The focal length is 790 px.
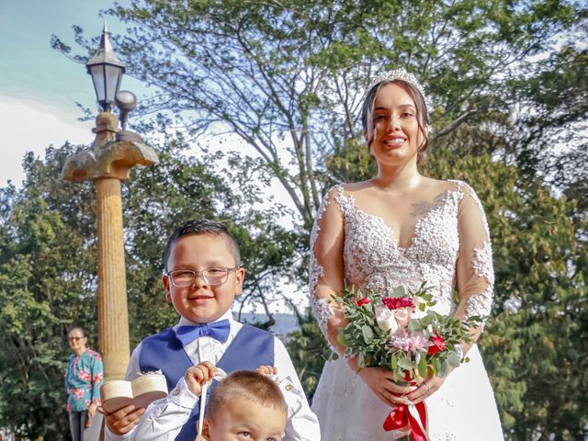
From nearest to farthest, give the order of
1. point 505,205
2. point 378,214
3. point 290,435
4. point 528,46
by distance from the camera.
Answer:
point 290,435 → point 378,214 → point 505,205 → point 528,46

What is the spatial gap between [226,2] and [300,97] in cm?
285

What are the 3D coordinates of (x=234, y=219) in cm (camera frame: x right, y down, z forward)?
(-134, -3, 1795)

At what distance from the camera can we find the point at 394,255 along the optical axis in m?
3.65

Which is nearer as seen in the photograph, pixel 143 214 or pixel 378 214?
pixel 378 214

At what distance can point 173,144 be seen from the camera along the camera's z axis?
18.4 m

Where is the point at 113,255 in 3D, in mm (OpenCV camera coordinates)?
(-1997, 391, 8789)

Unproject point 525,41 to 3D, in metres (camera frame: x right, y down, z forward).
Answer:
(4.66, -3.60, 16.02)

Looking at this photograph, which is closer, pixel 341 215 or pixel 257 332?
pixel 257 332

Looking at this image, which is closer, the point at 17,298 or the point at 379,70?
the point at 379,70

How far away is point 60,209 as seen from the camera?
21.4 meters

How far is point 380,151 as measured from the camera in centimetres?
369

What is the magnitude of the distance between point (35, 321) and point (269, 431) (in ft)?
59.9

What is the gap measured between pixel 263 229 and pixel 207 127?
2966 mm

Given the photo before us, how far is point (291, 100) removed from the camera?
17.7 metres

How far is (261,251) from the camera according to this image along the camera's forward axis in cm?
1711

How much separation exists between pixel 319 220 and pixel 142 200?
15291mm

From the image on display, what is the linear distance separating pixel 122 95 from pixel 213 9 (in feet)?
33.3

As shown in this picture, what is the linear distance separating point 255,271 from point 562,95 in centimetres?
744

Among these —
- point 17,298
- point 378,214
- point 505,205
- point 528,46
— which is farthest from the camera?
point 17,298

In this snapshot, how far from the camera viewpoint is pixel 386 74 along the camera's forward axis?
3.80m

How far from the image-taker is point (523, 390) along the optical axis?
12.7 metres

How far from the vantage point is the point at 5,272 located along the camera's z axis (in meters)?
20.1
